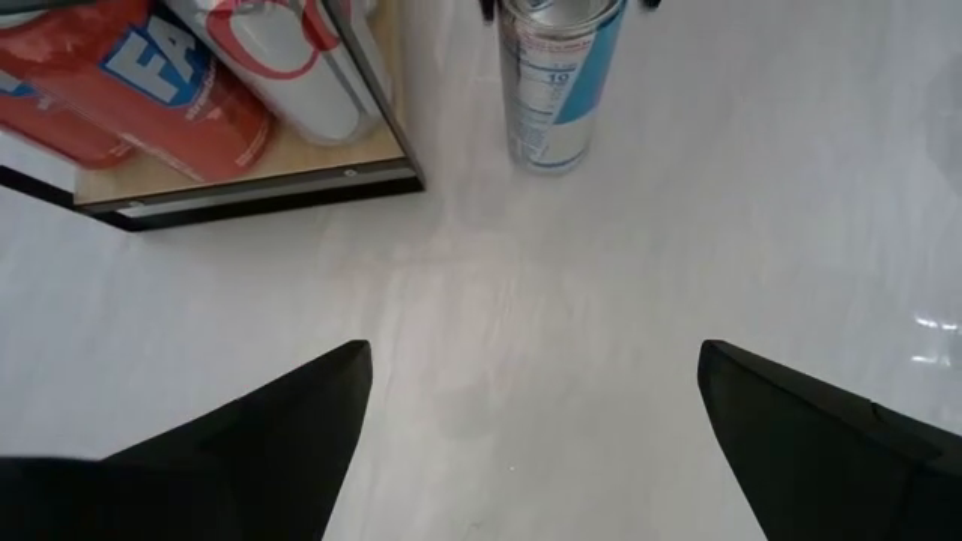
To close the gap between the can near (559, 32) and the red canned beverage near (108, 53) by moving only the can near (559, 32), which way should the arm slide it in the image, left or right? left
In which direction, right or left, would the red canned beverage near (108, 53) travel across the frame if it were taken away from the middle? left
